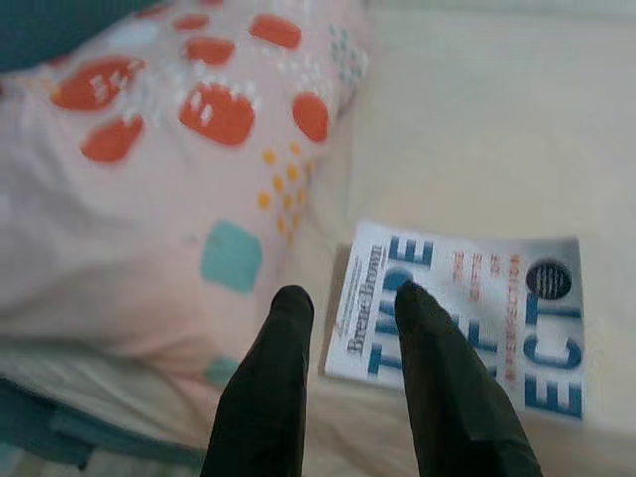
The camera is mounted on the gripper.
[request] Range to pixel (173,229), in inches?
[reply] 11.5 inches
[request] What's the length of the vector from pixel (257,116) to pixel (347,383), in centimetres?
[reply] 24.6 centimetres
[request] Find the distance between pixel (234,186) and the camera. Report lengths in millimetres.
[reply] 324 millimetres
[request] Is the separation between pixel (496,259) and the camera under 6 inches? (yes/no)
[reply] no
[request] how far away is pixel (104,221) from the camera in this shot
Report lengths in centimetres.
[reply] 28.8 centimetres
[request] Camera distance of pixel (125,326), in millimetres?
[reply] 291 millimetres
